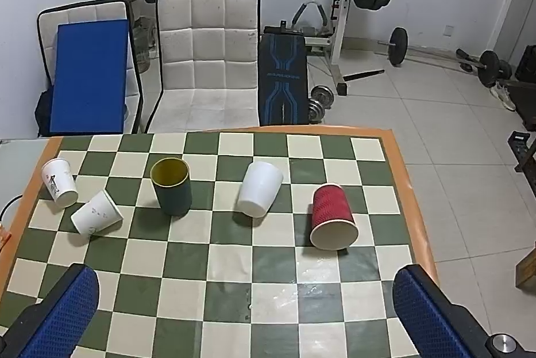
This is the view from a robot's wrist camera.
The red cup — real length in mm?
Roughly 126 mm.
With the gripper opened to 48 mm, will the red cup fit between the fingers?
Nope.
